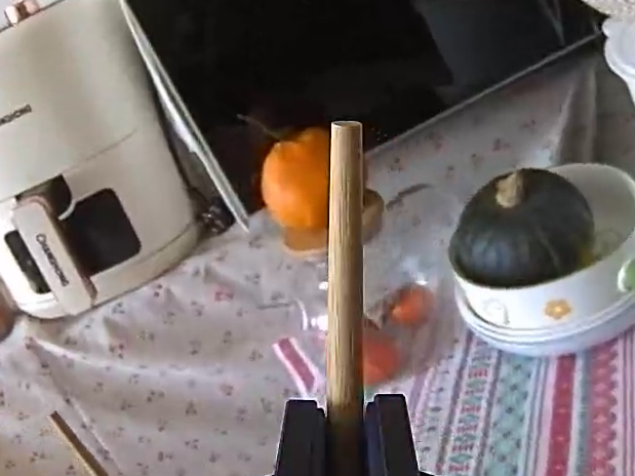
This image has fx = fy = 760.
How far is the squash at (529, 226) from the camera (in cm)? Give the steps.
Physical size ~ 10.6 cm
Opposite edges: (449, 248), (591, 210)
Size in pixels = sqrt((591 - 449)**2 + (248 - 210)**2) = 147 px
Distance from the camera = focal length * physical size / size in pixels = 760 * 10.6 / 147 = 54.8 cm
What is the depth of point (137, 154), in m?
0.731
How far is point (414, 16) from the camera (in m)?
0.661
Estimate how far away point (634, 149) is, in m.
0.756
